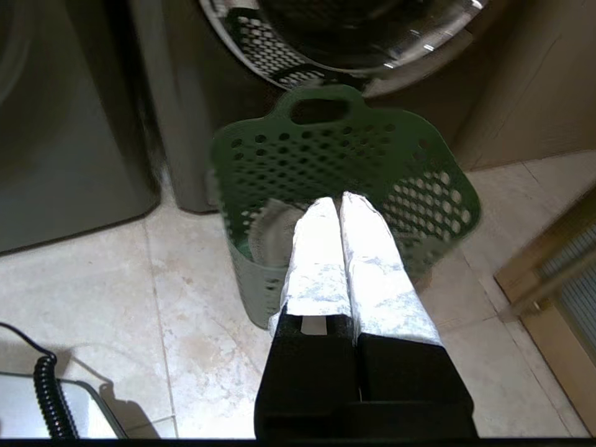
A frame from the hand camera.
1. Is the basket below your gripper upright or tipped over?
The basket is standing upright on the floor.
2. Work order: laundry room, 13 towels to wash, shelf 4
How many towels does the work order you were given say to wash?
13 towels
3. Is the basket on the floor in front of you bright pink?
No, it's green.
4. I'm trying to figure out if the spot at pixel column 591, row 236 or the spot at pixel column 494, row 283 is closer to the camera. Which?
The spot at pixel column 591, row 236
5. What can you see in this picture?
Your gripper, with two white-wrapped fingers, is above a green perforated laundry basket on a pale tiled floor, in front of dark front-loading appliances.
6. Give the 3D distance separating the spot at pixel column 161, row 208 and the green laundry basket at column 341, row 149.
0.436 metres
